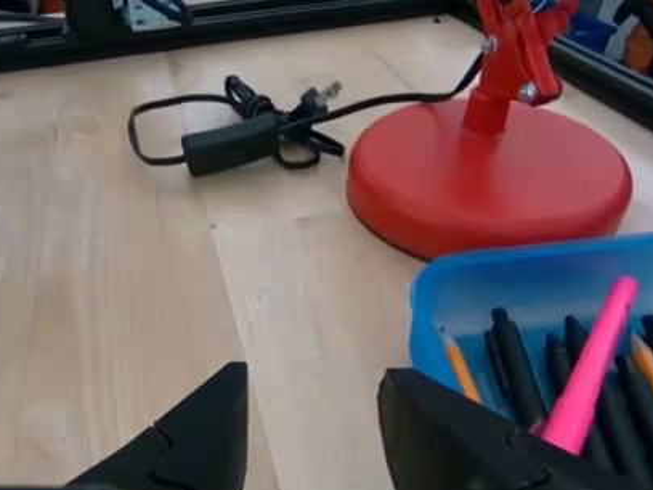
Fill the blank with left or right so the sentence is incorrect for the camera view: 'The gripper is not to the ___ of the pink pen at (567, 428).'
Left

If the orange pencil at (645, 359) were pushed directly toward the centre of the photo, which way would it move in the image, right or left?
Left

